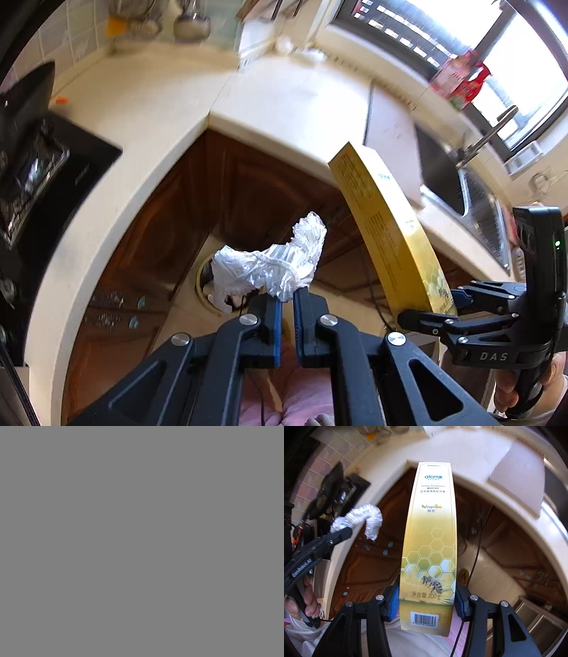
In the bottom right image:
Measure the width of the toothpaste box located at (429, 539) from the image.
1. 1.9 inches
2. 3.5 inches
1. 1.9 inches
